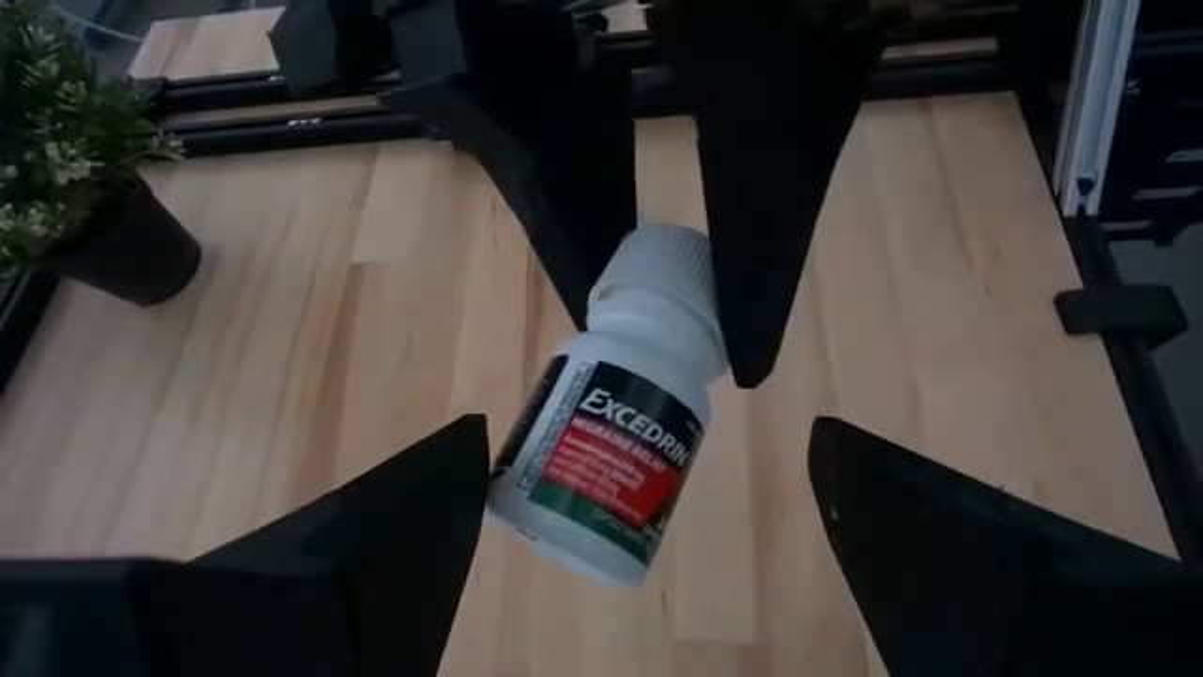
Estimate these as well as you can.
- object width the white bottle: 3.2 centimetres
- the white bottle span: 7.4 centimetres
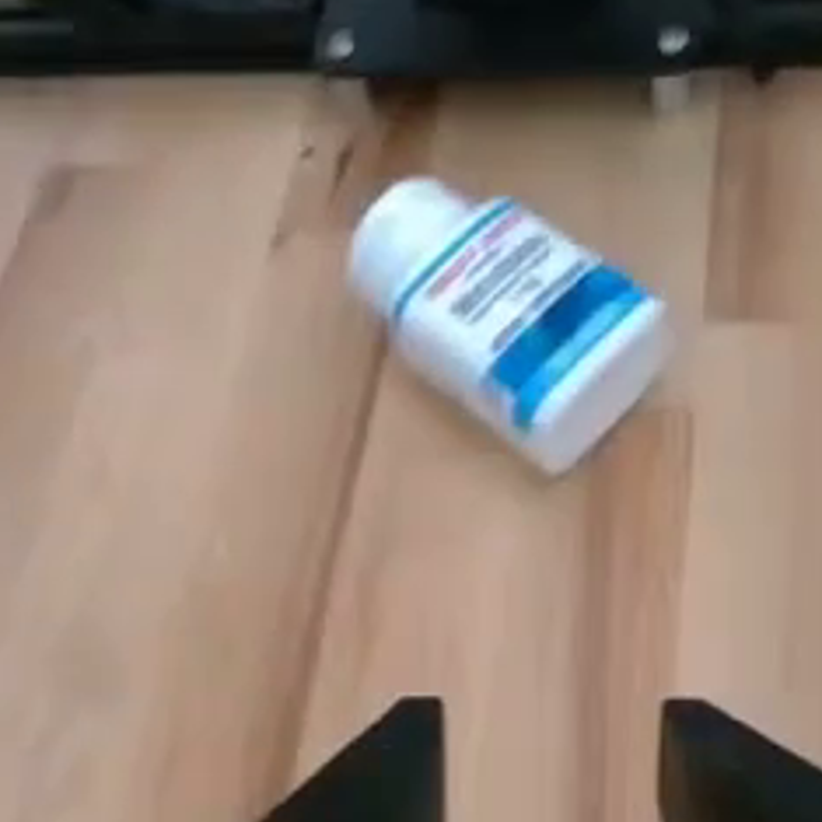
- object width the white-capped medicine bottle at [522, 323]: 5.1 centimetres
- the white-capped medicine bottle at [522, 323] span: 9.0 centimetres
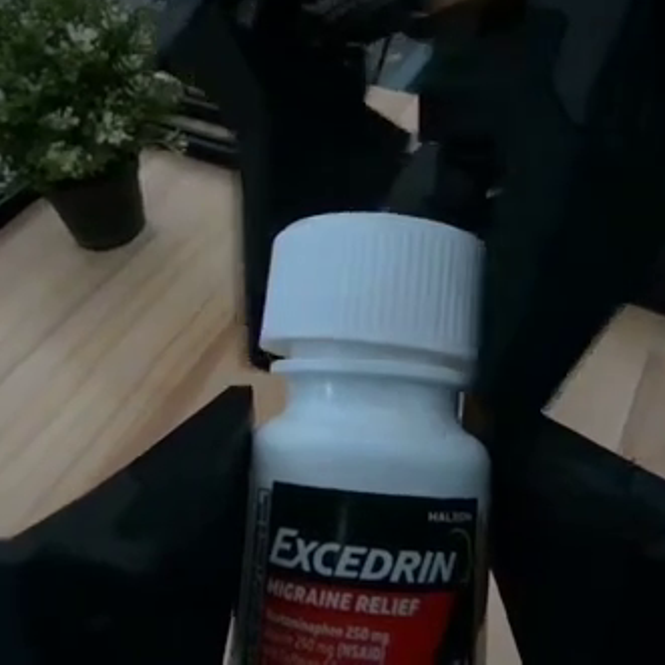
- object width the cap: 1.9 centimetres
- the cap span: 3.0 centimetres
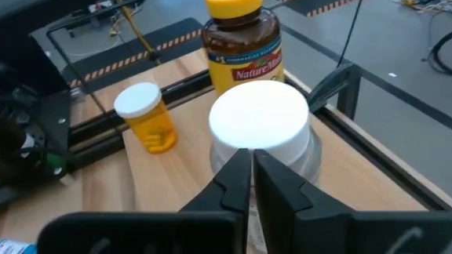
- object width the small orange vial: 3.8 centimetres
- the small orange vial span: 7.5 centimetres
